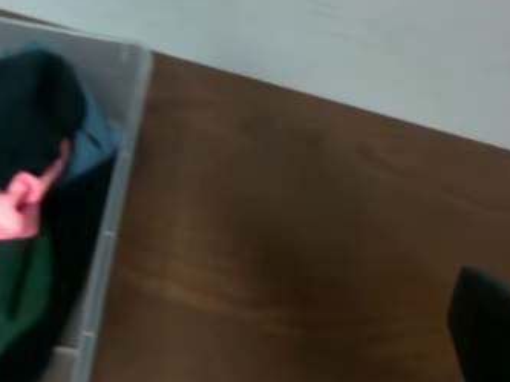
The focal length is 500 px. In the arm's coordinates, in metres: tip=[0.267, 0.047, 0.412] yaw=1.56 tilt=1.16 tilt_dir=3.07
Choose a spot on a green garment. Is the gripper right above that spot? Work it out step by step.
Green garment: pixel (5, 289)
Where the gripper would land: below the image
Gap right in the image ≈ -0.119 m
Gap up in the image ≈ 0.122 m
Image right, in the arm's axes = (cos(yaw), sin(yaw)) = (cos(1.56), sin(1.56)) = (0.011, 1.000)
Image up, in the arm's axes = (-sin(yaw), cos(yaw)) = (-1.000, 0.011)
Move = gap right × image right + gap up × image up = -0.119 × (0.011, 1.000) + 0.122 × (-1.000, 0.011) = (-0.123, -0.118) m
Target = tip + move = (0.267, 0.047) + (-0.123, -0.118) = (0.144, -0.071) m
Length of the move = √((-0.123)² + (-0.118)²) = 0.170 m
Lined up (within 0.02 m)? 0.170 ≥ 0.02, so no
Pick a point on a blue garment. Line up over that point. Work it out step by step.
Blue garment: pixel (97, 137)
Where the gripper would land: below the image
Gap right in the image ≈ -0.072 m
Gap up in the image ≈ 0.288 m
Image right, in the arm's axes = (cos(yaw), sin(yaw)) = (cos(1.56), sin(1.56)) = (0.011, 1.000)
Image up, in the arm's axes = (-sin(yaw), cos(yaw)) = (-1.000, 0.011)
Move = gap right × image right + gap up × image up = -0.072 × (0.011, 1.000) + 0.288 × (-1.000, 0.011) = (-0.289, -0.069) m
Target = tip + move = (0.267, 0.047) + (-0.289, -0.069) = (-0.022, -0.022) m
Length of the move = √((-0.289)² + (-0.069)²) = 0.297 m
Lined up before moving (within 0.02 m)? 0.297 ≥ 0.02, so no
